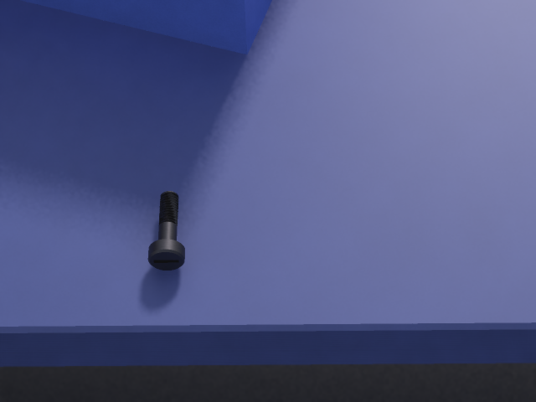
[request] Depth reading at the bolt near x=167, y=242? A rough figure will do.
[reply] 73cm
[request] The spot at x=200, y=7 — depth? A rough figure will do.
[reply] 80cm
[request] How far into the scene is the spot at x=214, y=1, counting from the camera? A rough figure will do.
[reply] 79cm
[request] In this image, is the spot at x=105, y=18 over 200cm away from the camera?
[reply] No
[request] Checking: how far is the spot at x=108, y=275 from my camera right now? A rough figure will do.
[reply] 74cm
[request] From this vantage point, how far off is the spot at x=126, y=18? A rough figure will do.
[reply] 82cm
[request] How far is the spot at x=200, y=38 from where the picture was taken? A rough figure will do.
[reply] 81cm
